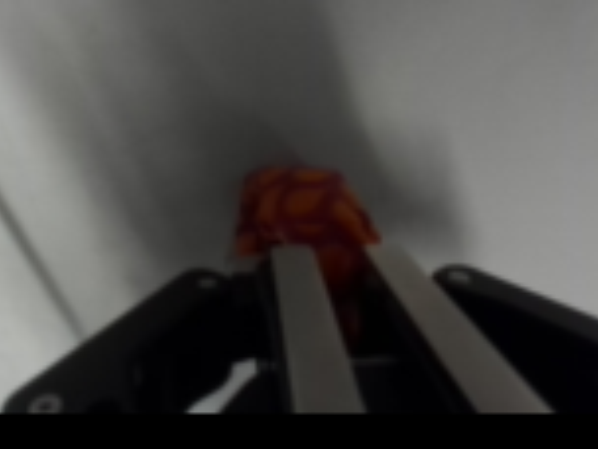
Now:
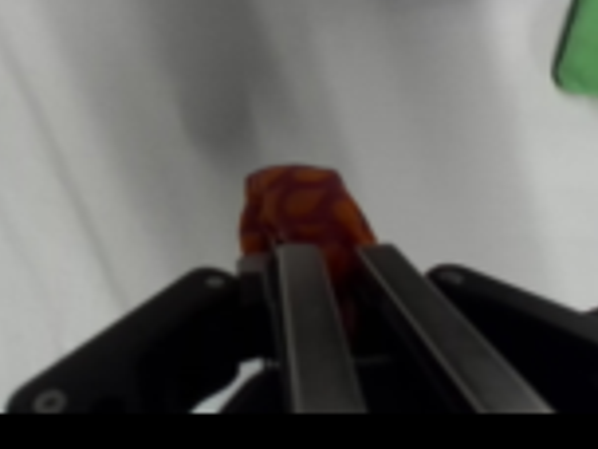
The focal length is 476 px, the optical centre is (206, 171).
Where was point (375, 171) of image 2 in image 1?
[548, 159]
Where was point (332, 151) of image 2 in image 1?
[465, 128]
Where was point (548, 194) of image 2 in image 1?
out of view
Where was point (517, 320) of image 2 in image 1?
on the gripper
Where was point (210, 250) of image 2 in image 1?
hidden
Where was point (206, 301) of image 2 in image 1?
on the gripper
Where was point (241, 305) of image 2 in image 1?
on the gripper
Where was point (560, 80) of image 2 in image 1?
out of view
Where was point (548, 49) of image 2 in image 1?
out of view
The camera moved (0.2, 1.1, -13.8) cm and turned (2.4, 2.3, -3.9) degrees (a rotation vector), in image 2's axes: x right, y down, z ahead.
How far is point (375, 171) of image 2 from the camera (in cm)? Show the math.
Match in image 1: (548, 159)
Lens distortion: small
With the camera's turn undone = (548, 159) rotated by (-2.4, -2.3, 3.9) degrees = (519, 201)
Shift in x = 519 - 375 = 144 px
Pixels from centre = 519 - 206 = 313 px
Depth = (focal length × move right - pixels from centre × move ahead) / shift = (476 × 0.2 - 313 × (-13.8)) / 144 = (95.2 - (-4319.4)) / 144 = 4414.6 / 144 = 30.7 cm
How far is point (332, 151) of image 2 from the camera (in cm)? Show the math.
Match in image 1: (465, 128)
Lens distortion: small
With the camera's turn undone = (465, 128) rotated by (-2.4, -2.3, 3.9) degrees = (442, 165)
Shift in x = 442 - 332 = 110 px
Pixels from centre = 442 - 206 = 236 px
Depth = (focal length × move right - pixels from centre × move ahead) / shift = (476 × 0.2 - 236 × (-13.8)) / 110 = (95.2 - (-3256.8)) / 110 = 3352 / 110 = 30.5 cm
